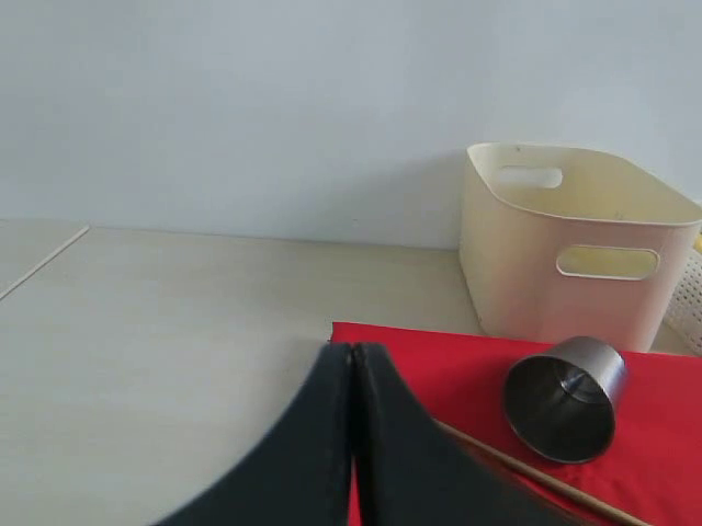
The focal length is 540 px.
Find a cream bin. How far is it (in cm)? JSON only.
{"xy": [570, 241], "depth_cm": 42.7}
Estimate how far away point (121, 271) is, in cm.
60.3
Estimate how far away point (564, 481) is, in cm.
34.3
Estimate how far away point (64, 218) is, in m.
0.70
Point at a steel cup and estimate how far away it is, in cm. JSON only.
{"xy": [565, 395], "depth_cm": 41.5}
